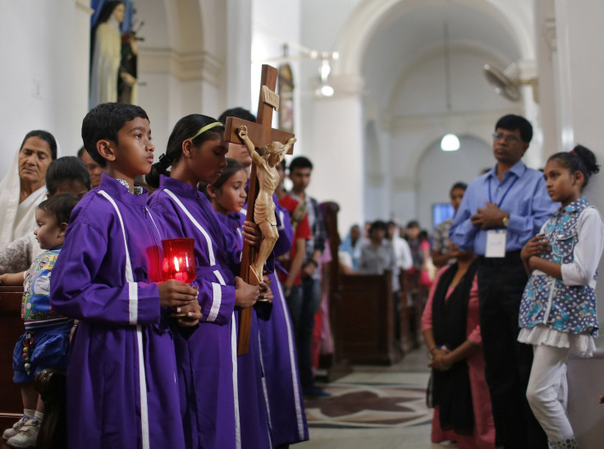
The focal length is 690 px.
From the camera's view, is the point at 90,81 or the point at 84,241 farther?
the point at 90,81

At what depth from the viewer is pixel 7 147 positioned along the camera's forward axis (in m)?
4.38

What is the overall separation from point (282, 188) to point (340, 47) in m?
10.5

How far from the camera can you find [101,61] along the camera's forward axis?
6.83 meters

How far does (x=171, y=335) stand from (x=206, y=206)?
620mm

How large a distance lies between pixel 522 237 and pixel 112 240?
8.38ft

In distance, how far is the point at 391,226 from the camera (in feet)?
42.4

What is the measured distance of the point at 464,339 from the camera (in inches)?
175

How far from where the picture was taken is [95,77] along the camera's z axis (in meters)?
6.82

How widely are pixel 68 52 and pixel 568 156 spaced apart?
3538 mm

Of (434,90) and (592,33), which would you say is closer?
(592,33)

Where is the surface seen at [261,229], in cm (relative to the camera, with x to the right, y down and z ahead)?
(-16, 2, 267)

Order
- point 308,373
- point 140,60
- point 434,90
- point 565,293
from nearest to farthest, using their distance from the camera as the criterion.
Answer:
point 565,293, point 308,373, point 140,60, point 434,90

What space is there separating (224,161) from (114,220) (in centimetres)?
63

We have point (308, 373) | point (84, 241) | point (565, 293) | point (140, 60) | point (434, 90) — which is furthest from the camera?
point (434, 90)

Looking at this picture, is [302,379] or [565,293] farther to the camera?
[302,379]

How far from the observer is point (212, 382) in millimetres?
2512

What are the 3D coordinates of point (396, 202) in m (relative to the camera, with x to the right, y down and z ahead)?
(3.02, -0.71, 21.91)

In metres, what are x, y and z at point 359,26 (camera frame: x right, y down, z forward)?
(1.28, -4.43, 15.38)

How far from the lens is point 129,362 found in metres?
2.16

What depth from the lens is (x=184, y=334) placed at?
2.41 meters

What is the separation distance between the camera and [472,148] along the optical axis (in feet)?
72.4

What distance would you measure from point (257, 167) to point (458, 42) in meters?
19.3
